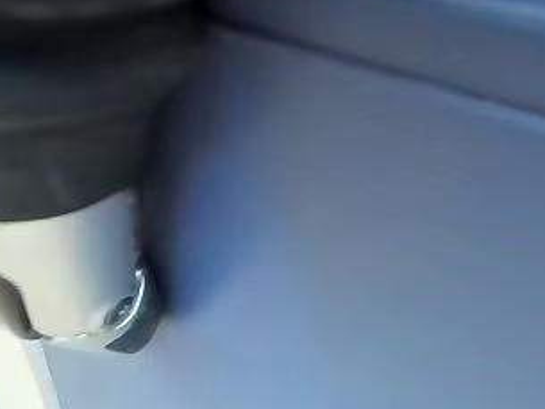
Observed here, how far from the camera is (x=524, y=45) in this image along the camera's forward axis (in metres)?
0.053

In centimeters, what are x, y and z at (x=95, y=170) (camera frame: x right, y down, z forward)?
(-2.4, -0.5, 8.0)

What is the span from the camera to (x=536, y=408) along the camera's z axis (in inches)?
2.98

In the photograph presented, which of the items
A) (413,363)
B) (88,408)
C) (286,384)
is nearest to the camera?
(413,363)

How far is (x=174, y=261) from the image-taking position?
0.338 feet

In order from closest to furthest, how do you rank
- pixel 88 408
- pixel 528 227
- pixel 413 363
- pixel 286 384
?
1. pixel 528 227
2. pixel 413 363
3. pixel 286 384
4. pixel 88 408

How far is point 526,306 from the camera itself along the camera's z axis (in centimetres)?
6.8

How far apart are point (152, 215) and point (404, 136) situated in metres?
0.049

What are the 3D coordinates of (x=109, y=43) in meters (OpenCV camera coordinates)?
(-0.019, -0.019, 0.068)

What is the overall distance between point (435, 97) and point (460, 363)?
39 mm

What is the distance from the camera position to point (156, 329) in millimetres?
116

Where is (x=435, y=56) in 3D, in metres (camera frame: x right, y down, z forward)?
(0.018, -0.016, 0.059)

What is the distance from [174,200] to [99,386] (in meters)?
0.070

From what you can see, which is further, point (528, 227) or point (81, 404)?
point (81, 404)

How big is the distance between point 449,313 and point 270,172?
0.103 feet

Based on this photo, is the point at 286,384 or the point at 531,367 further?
the point at 286,384

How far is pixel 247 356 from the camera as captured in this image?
106 mm

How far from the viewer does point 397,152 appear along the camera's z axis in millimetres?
67

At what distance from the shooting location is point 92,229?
8.8 centimetres

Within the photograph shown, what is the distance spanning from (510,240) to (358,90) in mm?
25

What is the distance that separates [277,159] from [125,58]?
0.95 inches

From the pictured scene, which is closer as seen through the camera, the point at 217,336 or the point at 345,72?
the point at 345,72

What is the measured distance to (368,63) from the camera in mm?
64
